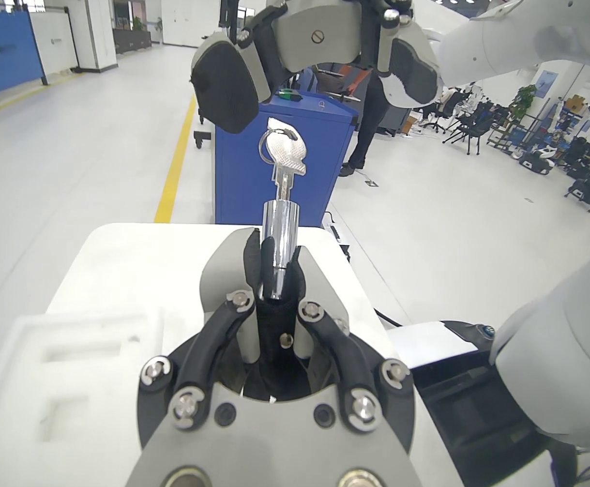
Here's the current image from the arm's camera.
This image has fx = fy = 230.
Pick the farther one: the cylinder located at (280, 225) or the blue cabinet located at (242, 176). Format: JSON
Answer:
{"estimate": "blue cabinet"}
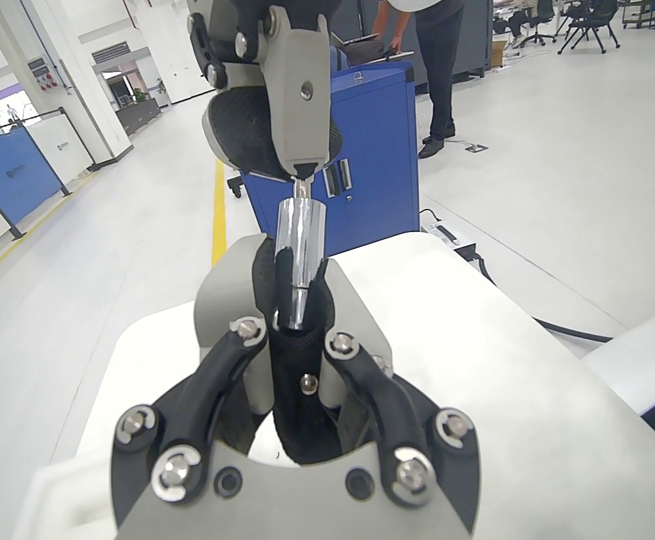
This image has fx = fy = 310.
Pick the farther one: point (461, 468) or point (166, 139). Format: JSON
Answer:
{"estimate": "point (166, 139)"}
